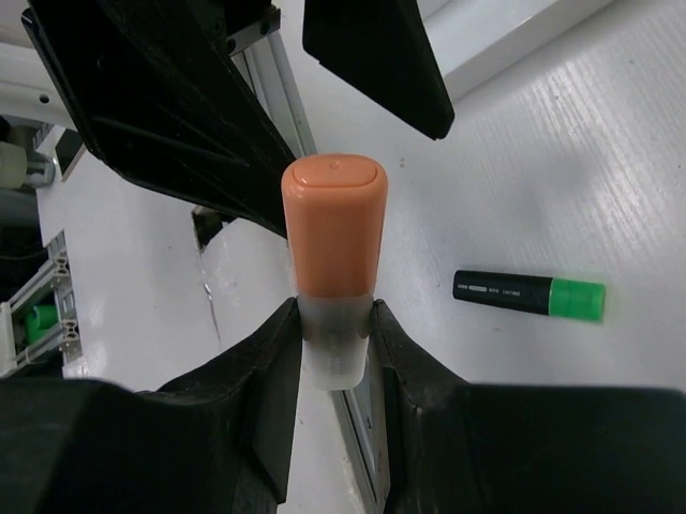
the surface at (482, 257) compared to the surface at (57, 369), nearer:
surface at (482, 257)
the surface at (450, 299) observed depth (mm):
347
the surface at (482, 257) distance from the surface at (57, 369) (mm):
802
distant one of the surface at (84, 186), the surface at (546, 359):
surface at (84, 186)
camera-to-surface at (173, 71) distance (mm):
103
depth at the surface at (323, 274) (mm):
115
